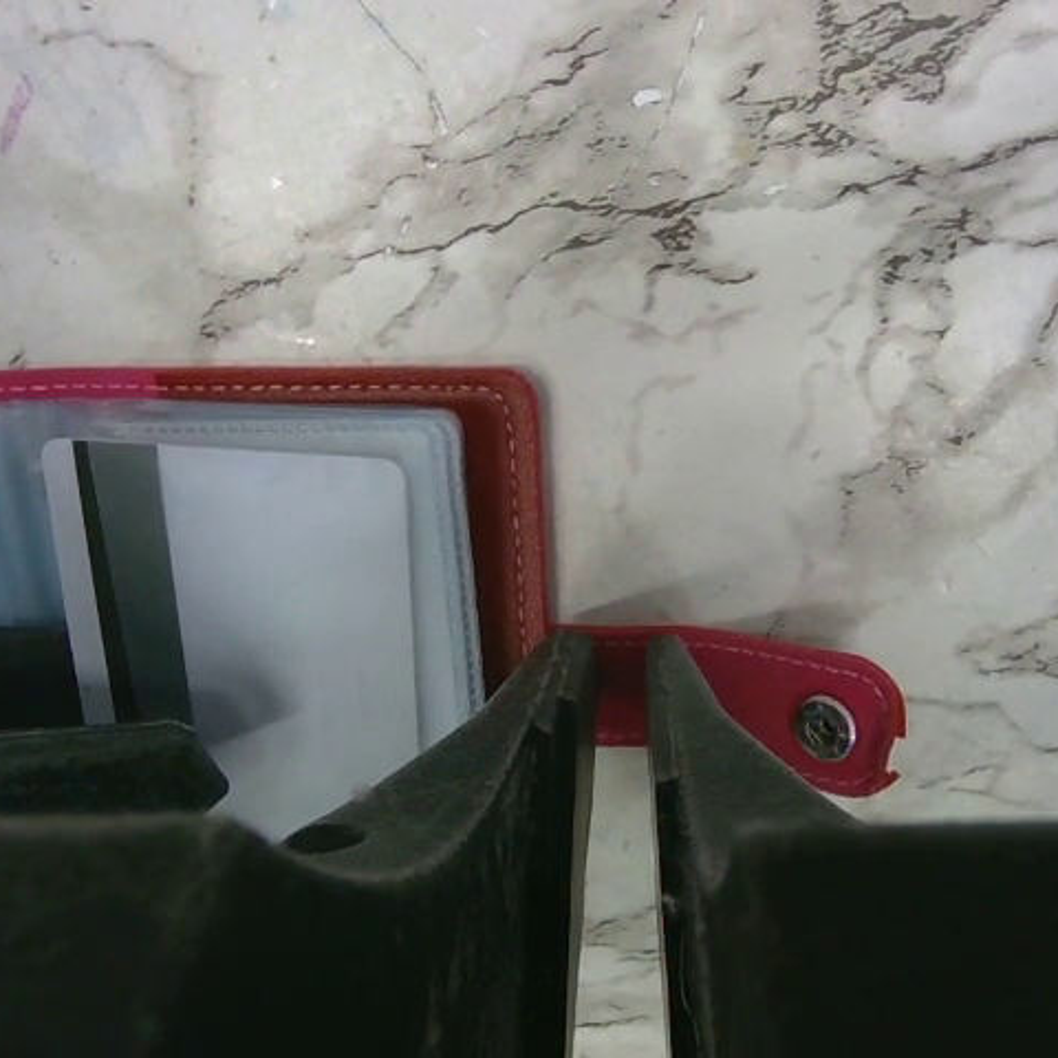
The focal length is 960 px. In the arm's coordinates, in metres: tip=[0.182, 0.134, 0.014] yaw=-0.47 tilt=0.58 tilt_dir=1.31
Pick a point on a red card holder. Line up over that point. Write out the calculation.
Red card holder: at (770, 677)
Spot straight below the gripper: (620, 646)
Gap right in the picture ≈ 0.023 m
Gap up in the picture ≈ -0.004 m
Picture right, in the arm's axes = (cos(yaw), sin(yaw)) = (cos(-0.47), sin(-0.47)) = (0.892, -0.453)
Picture up, in the arm's axes = (-sin(yaw), cos(yaw)) = (0.453, 0.892)
Move = gap right × picture right + gap up × picture up = 0.023 × (0.892, -0.453) + (-0.004) × (0.453, 0.892) = (0.019, -0.014) m
Goal = tip + move = (0.182, 0.134) + (0.019, -0.014) = (0.201, 0.120) m
Length of the move = √(0.019² + (-0.014)²) = 0.024 m
Lined up already (within 0.02 m)? 0.024 ≥ 0.02, so no
